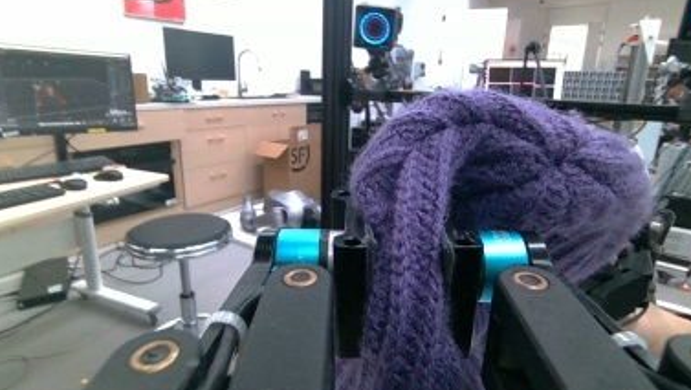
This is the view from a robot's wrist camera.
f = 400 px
spatial distance the surface at 248,205 to the surface at 30,32 ... 1.7 meters.
spatial distance the surface at 241,24 to the surface at 222,202 ... 1.7 meters.
spatial distance the surface at 99,310 to the surface at 186,176 ... 1.2 meters.
camera range to the surface at 30,32 ... 2.6 meters.
the surface at 248,205 observed depth ... 2.8 meters.
the surface at 241,24 compared to the surface at 186,176, nearer ... The surface at 186,176.
range to the surface at 99,310 ... 1.8 meters.
